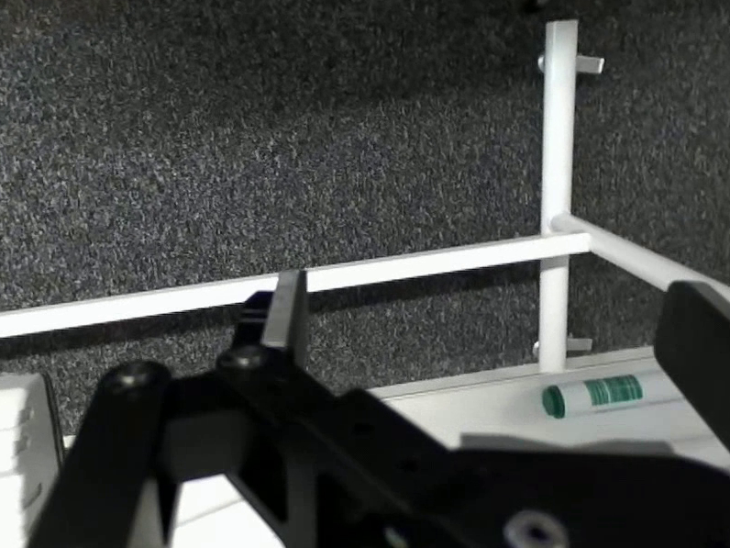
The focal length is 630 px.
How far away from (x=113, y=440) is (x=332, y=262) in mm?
904

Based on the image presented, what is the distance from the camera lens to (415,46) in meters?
0.920

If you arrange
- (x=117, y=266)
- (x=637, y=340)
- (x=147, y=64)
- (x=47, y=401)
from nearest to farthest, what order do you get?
(x=47, y=401) < (x=147, y=64) < (x=117, y=266) < (x=637, y=340)

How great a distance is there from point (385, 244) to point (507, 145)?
242 mm

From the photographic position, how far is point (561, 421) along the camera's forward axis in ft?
1.126

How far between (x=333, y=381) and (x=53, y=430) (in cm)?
79.4

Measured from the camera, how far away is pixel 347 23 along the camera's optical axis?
0.897 meters

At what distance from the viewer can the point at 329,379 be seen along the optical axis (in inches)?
41.86

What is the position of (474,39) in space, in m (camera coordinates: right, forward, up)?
(0.159, 0.930, 0.344)

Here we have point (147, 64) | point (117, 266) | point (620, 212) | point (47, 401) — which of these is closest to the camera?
point (47, 401)

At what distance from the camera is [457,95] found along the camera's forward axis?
0.950 metres

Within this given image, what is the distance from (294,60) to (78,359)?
1.903 feet

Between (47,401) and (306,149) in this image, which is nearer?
(47,401)

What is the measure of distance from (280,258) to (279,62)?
0.294 meters

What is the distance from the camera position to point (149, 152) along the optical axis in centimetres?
90.7

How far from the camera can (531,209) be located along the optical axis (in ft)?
3.360

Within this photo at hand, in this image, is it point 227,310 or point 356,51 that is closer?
point 356,51

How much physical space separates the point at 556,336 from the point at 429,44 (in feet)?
1.576

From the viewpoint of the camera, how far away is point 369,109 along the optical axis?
937mm

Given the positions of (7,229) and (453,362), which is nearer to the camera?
(7,229)

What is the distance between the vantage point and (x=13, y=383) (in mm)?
262

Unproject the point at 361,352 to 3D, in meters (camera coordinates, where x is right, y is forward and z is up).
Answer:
(-0.007, 1.058, -0.131)

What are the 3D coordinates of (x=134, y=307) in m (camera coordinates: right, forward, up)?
(-0.288, 0.766, -0.041)
